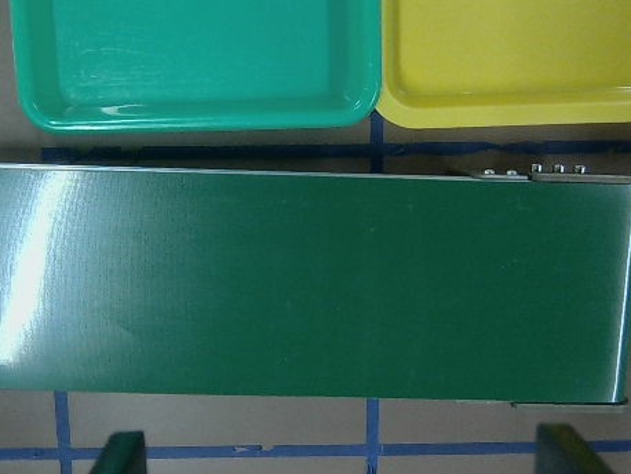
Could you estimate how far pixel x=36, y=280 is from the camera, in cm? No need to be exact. About 41 cm
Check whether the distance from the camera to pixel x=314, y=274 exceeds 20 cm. Yes
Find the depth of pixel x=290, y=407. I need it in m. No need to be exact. About 0.51 m
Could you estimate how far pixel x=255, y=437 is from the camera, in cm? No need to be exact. About 52 cm
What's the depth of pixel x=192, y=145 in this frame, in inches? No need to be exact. About 18 in
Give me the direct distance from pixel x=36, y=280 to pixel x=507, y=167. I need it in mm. About 342 mm
